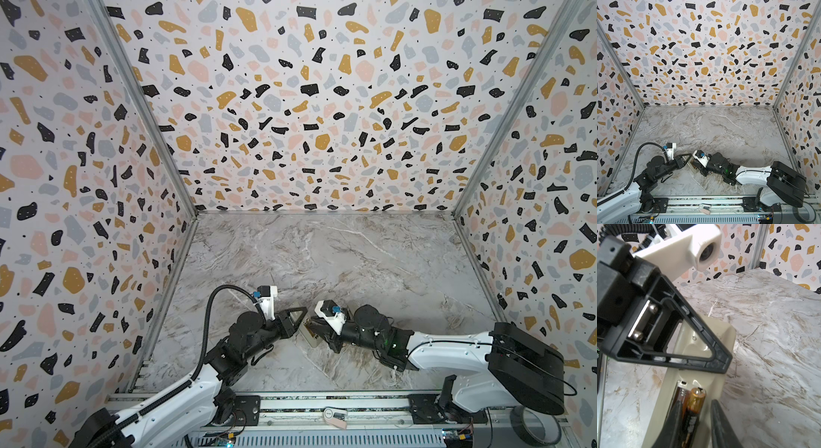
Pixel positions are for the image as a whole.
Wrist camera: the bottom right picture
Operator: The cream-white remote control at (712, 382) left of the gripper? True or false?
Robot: False
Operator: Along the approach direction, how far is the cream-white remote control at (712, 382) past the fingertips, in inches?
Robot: About 0.4 inches
